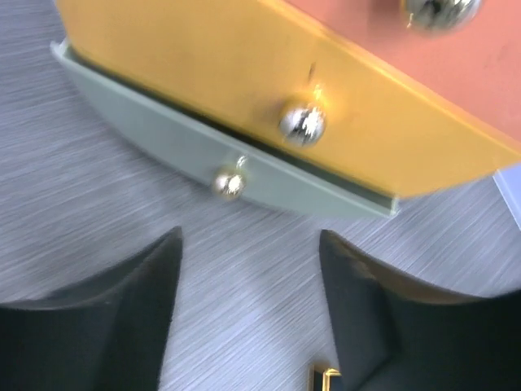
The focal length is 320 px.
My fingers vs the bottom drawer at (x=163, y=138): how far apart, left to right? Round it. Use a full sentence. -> The lateral move that lines the hand up with the bottom drawer at (x=163, y=138) is 6 cm left.
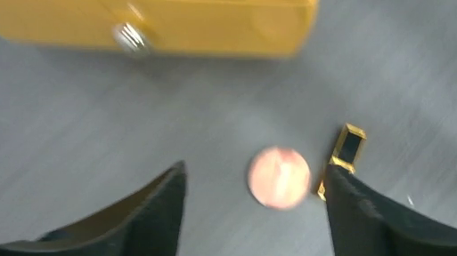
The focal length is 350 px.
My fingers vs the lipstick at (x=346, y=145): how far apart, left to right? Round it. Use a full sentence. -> The lateral move that lines the hand up with the lipstick at (x=346, y=145) is 8 cm right.
